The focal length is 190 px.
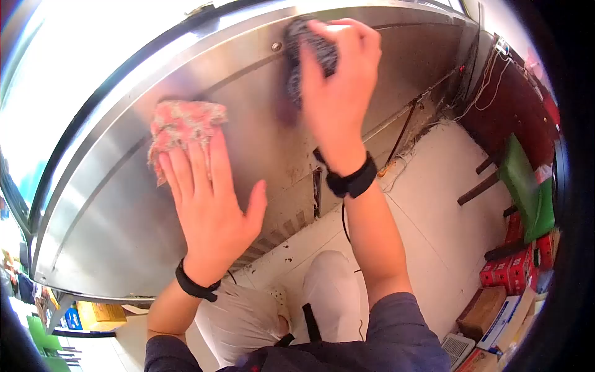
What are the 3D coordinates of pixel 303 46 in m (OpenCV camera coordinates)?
(0.025, -0.130, 0.144)

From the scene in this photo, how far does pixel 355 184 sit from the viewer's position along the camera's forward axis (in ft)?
0.656

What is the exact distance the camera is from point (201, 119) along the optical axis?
0.142 metres

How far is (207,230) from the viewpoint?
0.605 ft

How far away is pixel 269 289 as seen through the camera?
27.93 inches

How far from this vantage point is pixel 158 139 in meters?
0.144

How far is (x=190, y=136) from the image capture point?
5.99 inches

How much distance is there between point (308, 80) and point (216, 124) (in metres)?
0.095

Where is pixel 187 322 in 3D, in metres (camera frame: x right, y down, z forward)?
(-0.160, 0.246, 0.246)

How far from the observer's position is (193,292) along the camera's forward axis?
212mm

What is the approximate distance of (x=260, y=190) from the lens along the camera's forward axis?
22.0cm

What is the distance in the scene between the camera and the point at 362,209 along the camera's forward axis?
0.789 ft

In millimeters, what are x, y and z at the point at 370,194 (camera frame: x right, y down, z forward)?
(127, 14, 236)
